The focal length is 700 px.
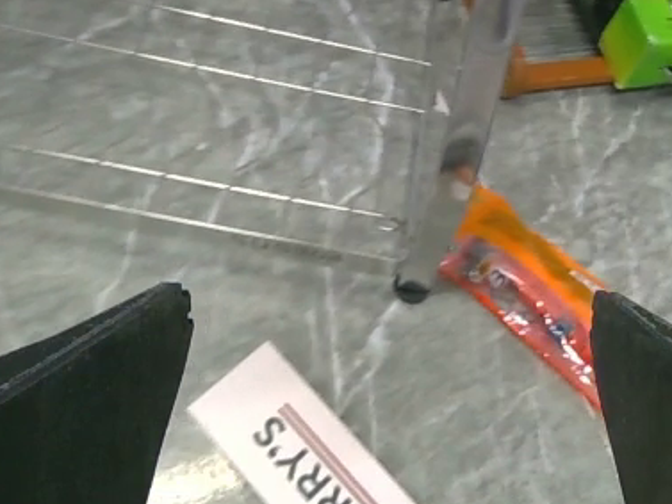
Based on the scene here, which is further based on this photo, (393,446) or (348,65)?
(348,65)

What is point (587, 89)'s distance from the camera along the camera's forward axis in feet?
1.745

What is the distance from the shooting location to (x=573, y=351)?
16.91 inches

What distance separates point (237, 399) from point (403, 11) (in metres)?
0.332

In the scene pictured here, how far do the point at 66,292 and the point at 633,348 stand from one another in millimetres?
387

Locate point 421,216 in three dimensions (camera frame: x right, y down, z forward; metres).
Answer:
(0.045, -0.019, 0.365)

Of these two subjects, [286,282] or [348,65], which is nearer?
[286,282]

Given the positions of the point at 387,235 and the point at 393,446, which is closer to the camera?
the point at 393,446

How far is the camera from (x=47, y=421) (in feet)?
0.325

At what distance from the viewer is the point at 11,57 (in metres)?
0.502

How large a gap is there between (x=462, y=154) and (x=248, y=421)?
0.603ft

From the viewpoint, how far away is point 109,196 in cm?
46.7

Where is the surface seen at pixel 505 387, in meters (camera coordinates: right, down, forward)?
(0.107, 0.085, 0.434)

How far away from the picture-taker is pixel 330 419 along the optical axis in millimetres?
388

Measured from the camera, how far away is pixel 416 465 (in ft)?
1.355

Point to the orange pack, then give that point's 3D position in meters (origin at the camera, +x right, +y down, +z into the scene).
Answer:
(535, 298), at (0.128, 0.030, 0.437)

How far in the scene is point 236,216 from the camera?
0.468m

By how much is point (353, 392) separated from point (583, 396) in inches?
5.77
